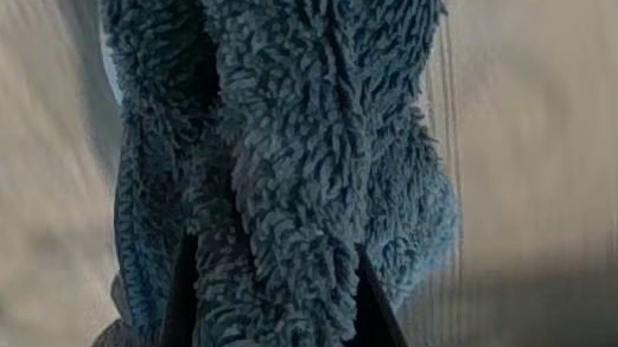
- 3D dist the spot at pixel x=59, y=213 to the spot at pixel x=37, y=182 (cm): 2
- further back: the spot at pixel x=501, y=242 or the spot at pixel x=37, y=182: spot at pixel x=501, y=242
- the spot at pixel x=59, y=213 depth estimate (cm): 35
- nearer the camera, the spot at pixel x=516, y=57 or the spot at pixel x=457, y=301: spot at pixel x=516, y=57
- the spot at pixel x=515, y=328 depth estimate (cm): 46
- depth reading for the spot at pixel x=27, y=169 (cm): 33
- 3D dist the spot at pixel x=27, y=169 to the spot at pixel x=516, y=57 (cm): 21
